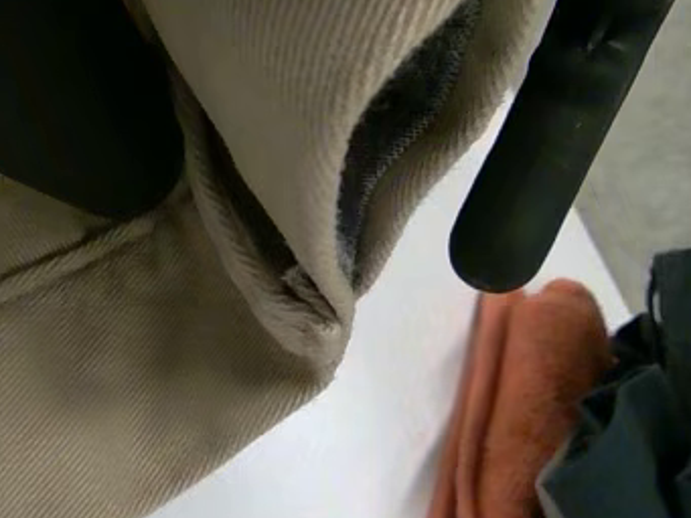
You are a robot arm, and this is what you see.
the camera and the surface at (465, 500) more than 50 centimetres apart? No.
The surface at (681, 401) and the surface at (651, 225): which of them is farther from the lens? The surface at (651, 225).
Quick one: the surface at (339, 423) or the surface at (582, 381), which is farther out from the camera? The surface at (582, 381).
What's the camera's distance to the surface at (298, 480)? 25.1 centimetres.
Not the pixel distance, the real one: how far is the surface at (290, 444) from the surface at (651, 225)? 48.6 centimetres.
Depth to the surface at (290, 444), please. 25.5 centimetres.
